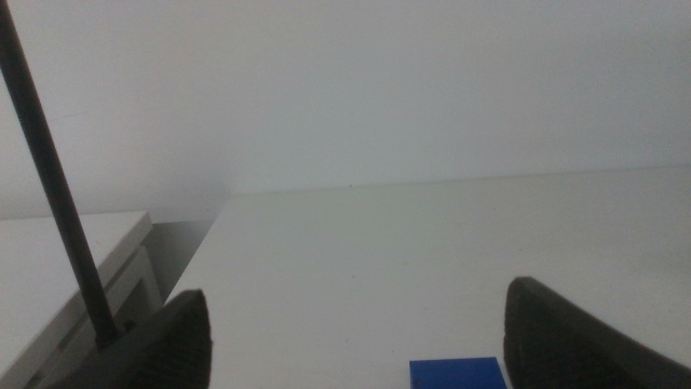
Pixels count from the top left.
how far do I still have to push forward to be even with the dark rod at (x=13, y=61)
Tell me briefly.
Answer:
The approach-axis offset between the TCP and the dark rod at (x=13, y=61) is 27.2 centimeters.
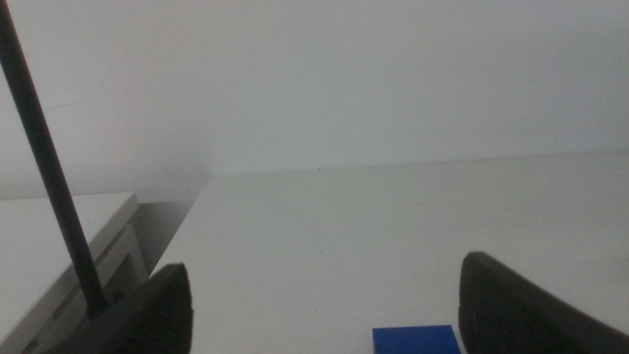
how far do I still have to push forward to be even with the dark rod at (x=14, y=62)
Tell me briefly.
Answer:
The approach-axis offset between the TCP and the dark rod at (x=14, y=62) is 27.2 centimeters.
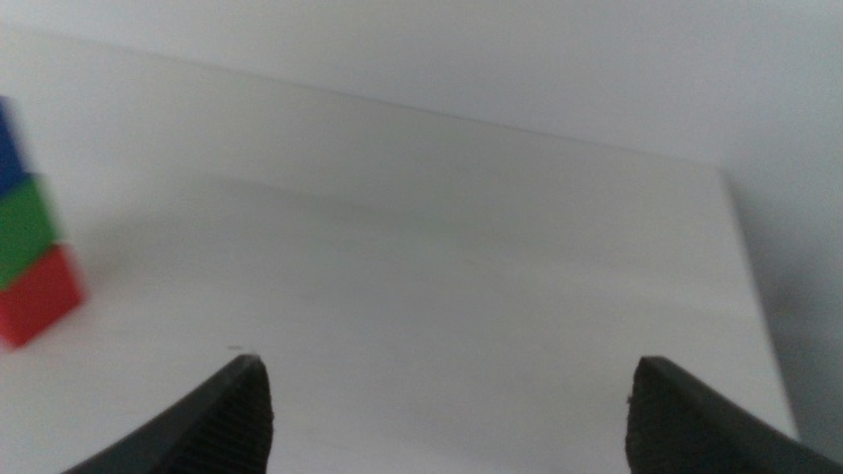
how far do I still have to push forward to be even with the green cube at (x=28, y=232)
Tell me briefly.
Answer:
The approach-axis offset between the TCP and the green cube at (x=28, y=232) is 22.0 centimeters.
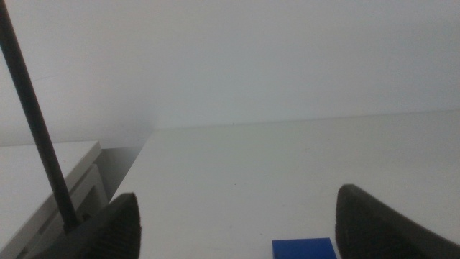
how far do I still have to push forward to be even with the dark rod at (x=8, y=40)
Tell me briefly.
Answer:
The approach-axis offset between the TCP and the dark rod at (x=8, y=40) is 27.1 centimeters.
